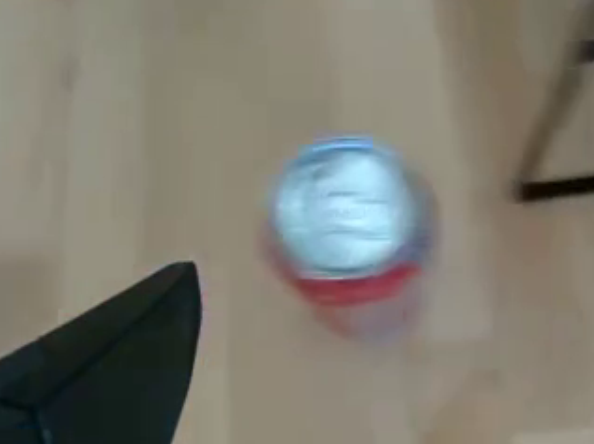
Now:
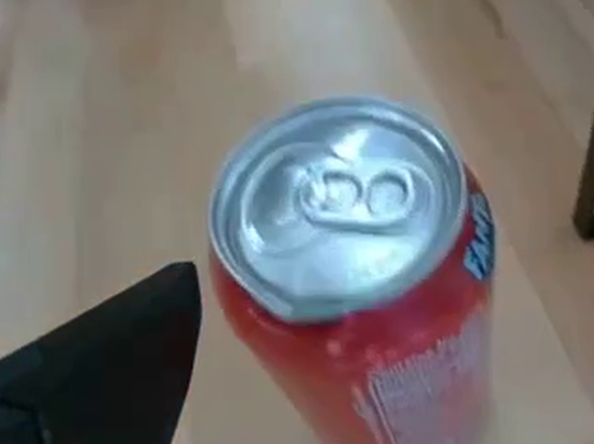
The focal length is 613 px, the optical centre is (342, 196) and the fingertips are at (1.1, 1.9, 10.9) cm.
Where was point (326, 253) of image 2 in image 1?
[334, 242]
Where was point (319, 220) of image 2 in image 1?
[332, 223]
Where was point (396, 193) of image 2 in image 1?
[382, 212]
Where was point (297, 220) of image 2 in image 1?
[319, 217]
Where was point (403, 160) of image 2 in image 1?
[387, 191]
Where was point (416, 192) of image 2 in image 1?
[394, 213]
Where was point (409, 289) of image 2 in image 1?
[378, 272]
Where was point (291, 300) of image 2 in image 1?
[307, 266]
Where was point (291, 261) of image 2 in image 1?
[311, 242]
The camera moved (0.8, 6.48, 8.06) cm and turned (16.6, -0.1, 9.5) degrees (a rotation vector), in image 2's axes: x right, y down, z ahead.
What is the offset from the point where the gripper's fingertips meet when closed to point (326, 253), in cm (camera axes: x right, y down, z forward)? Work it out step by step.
Same point in image 1: (334, 242)
Lens distortion: small
Corrected for the turn = (334, 242) rotated by (-16.6, 0.1, -9.5) degrees = (358, 430)
Disparity in y = 430 - 253 = 177 px
Pixels from centre = 430 - 196 = 234 px
Depth = (focal length × move down - pixels from centre × move ahead) / disparity = (613 × 6.48 - 234 × 8.06) / 177 = (3972.24 - 1886.04) / 177 = 2086.2 / 177 = 11.8 cm
Right of the camera = (x - centre x) × depth / focal length = (326 - 342) × 11.8 / 613 = -0.3 cm
Down from the camera = (y - centre y) × depth / focal length = (253 - 196) × 11.8 / 613 = 1.1 cm
Offset = (right, down, depth) - fingertips = (-0.3, 1.1, 11.8) - (1.1, 1.9, 10.9) = (-1.4, -0.8, 0.9) cm
Is that point where the fingertips would close? maybe
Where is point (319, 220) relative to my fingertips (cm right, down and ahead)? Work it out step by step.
Same point in image 1: (332, 223)
Lens distortion: small
Corrected for the turn = (332, 223) rotated by (-16.6, 0.1, -9.5) degrees = (353, 409)
Disparity in y = 409 - 220 = 189 px
Pixels from centre = 409 - 196 = 213 px
Depth = (focal length × move down - pixels from centre × move ahead) / disparity = (613 × 6.48 - 213 × 8.06) / 189 = (3972.24 - 1716.78) / 189 = 2255.46 / 189 = 11.9 cm
Right of the camera = (x - centre x) × depth / focal length = (319 - 342) × 11.9 / 613 = -0.4 cm
Down from the camera = (y - centre y) × depth / focal length = (220 - 196) × 11.9 / 613 = 0.5 cm
Offset = (right, down, depth) - fingertips = (-0.4, 0.5, 11.9) - (1.1, 1.9, 10.9) = (-1.5, -1.4, 1.0) cm
Is that point where the fingertips would close? maybe
